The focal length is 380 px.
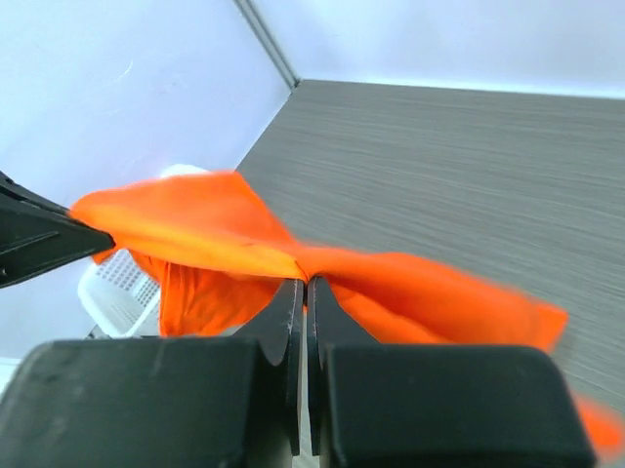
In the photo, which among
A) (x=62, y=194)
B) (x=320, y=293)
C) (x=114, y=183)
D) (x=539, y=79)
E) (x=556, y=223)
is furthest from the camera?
(x=114, y=183)

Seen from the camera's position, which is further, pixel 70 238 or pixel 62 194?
pixel 62 194

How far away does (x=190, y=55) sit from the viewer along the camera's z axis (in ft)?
2.720

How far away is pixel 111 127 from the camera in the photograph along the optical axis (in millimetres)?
764

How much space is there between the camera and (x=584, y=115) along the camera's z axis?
0.571 m

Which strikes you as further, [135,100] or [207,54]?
[207,54]

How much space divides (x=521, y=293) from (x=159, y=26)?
814 mm

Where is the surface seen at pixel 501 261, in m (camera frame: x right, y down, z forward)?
(0.257, 0.039, 0.521)

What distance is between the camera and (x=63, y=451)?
0.095ft

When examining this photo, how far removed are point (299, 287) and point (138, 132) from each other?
0.809 meters

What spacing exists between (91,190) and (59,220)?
578mm

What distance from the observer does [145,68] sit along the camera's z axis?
2.541 ft

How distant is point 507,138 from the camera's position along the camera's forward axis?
0.613 m

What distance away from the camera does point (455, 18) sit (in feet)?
2.027

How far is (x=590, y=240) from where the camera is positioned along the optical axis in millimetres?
483

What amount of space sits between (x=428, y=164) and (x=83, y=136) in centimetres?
65.2

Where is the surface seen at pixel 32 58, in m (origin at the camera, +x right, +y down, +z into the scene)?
(-0.478, -0.297, 0.643)

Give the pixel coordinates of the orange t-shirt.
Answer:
[410, 283]

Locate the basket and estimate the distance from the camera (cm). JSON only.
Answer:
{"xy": [122, 288], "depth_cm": 84.5}
